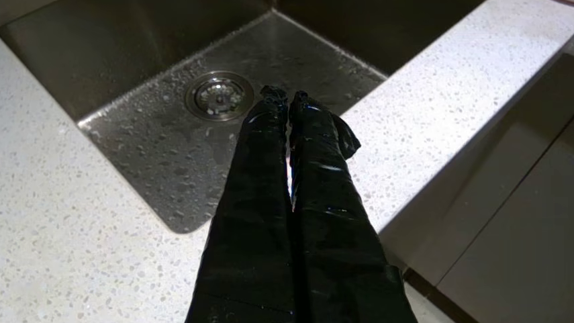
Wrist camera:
From the viewpoint of this photo, the surface at [211, 30] is 76.0 centimetres away.
From the viewpoint of this photo, the surface at [66, 129] is 38.9 centimetres away.
From the viewpoint of this photo, the surface at [181, 250] is 31.1 centimetres away.
